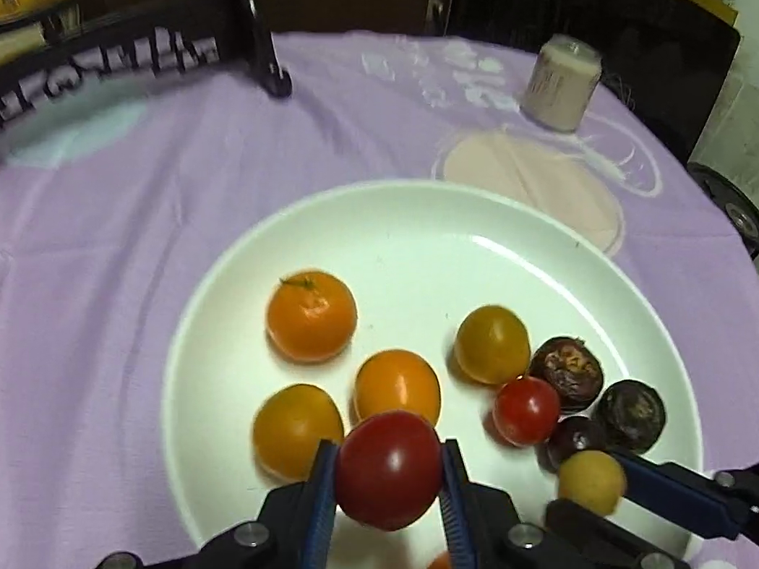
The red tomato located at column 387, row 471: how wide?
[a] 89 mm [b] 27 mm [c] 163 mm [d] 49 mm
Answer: b
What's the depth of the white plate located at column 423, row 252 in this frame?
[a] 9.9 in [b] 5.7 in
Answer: a
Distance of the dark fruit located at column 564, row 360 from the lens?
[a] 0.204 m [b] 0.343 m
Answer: a
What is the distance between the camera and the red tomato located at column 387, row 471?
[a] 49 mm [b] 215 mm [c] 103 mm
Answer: c
